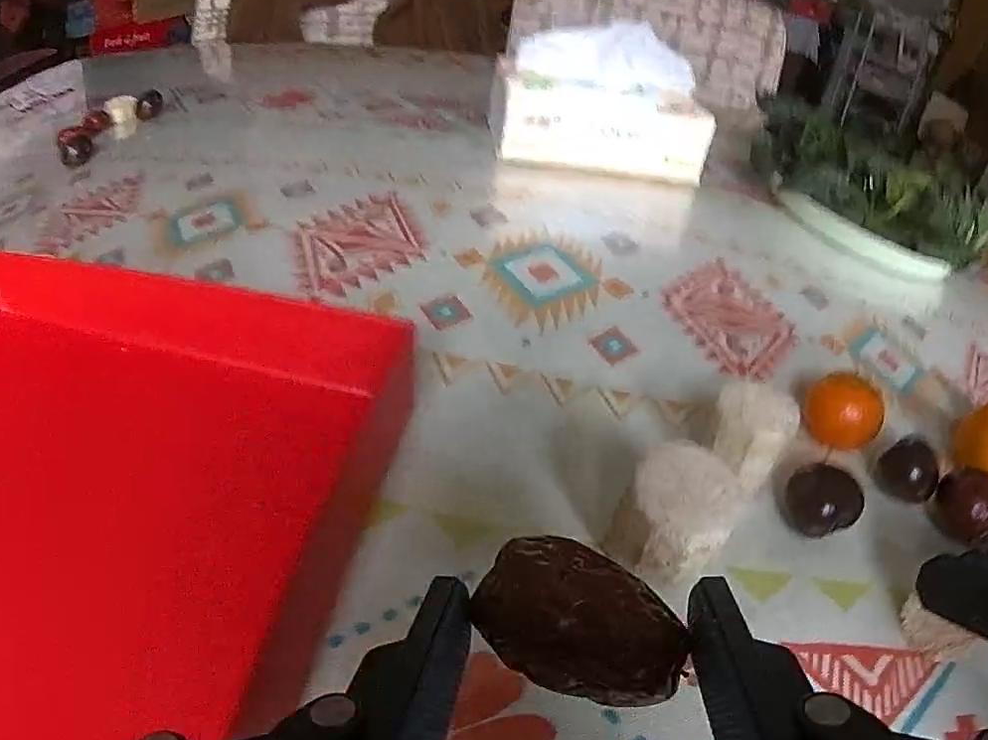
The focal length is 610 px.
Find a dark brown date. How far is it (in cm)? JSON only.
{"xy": [577, 632], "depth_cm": 10.9}
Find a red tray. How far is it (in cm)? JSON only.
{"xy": [86, 459], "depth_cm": 15.5}
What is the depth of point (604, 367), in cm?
24.1
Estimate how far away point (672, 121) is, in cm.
35.2
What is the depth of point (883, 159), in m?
0.373
